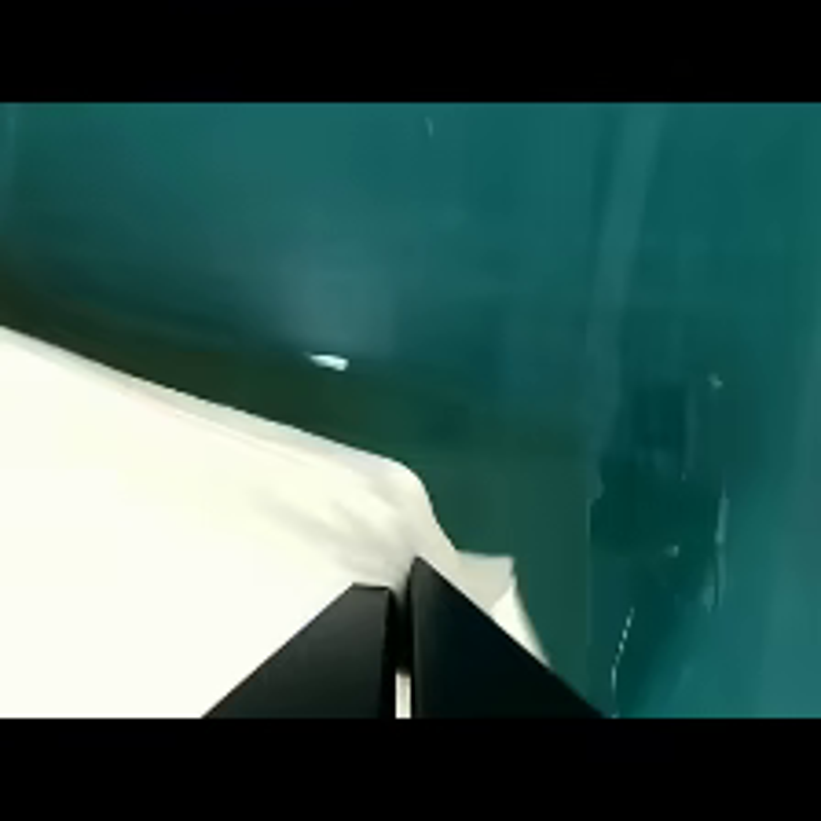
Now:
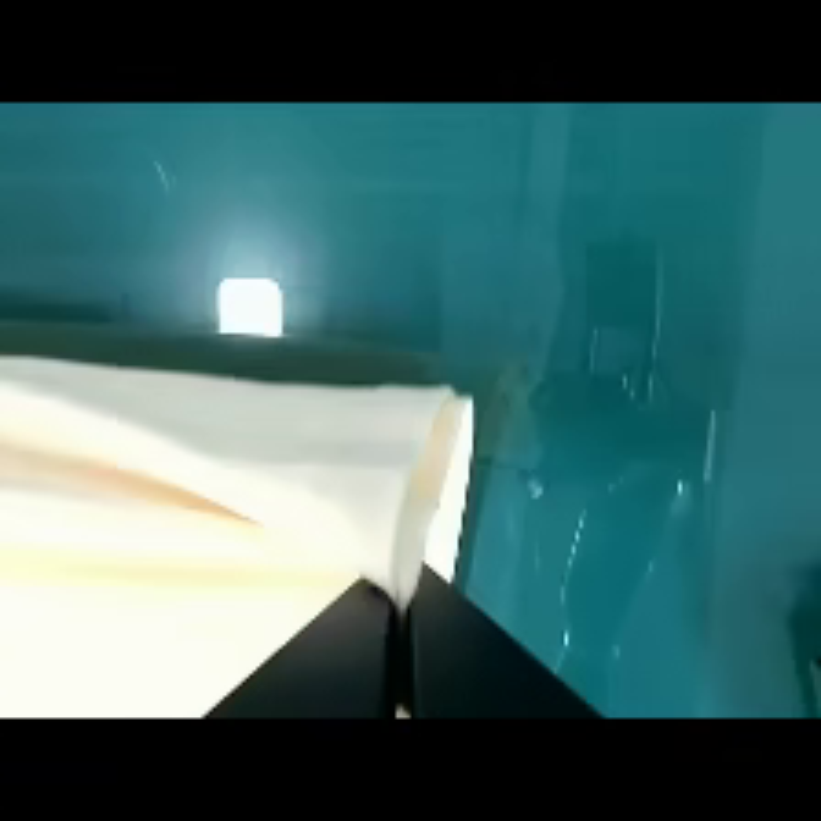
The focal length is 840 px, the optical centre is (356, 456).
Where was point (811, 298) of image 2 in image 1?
out of view
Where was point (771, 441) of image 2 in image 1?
out of view
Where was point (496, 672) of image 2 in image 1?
on the gripper
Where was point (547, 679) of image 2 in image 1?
on the gripper
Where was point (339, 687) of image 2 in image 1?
on the gripper
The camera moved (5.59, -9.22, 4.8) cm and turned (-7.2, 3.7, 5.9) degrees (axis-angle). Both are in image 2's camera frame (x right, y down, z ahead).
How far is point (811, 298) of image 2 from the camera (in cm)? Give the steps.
Match in image 1: out of view, so can't triangulate
Depth by eye ≈ 24.8 cm
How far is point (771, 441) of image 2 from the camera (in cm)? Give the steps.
Match in image 1: out of view, so can't triangulate
Depth by eye ≈ 25.8 cm
